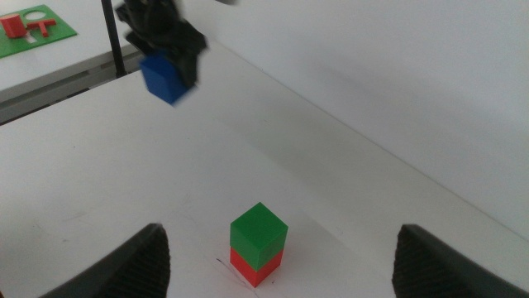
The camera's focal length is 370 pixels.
gripper centering move for the red cube seen at x=257, y=266:
left 1.4 centimeters, down 20.9 centimeters
approach-axis distance from fingertips to the red cube seen at x=257, y=266:
26.7 centimeters
hand lateral shift for the blue cube seen at x=168, y=76:
left 11.8 centimeters
the blue cube seen at x=168, y=76 camera distance:
43.4 centimeters
forward gap from the fingertips along the tool axis to the green cube seen at x=258, y=234:
26.2 centimeters
